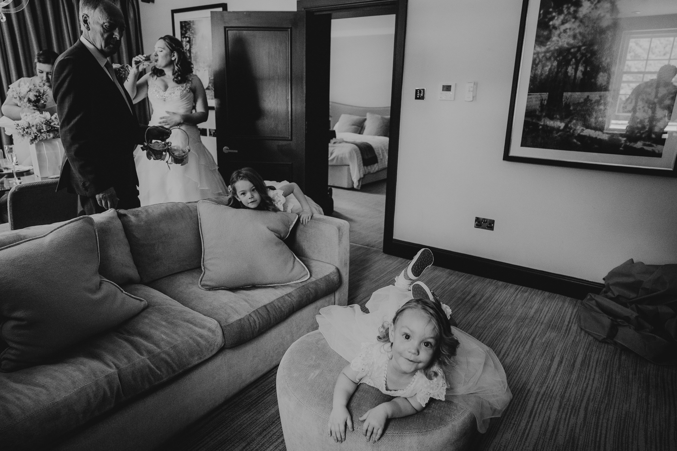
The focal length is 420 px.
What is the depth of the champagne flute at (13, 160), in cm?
254.9
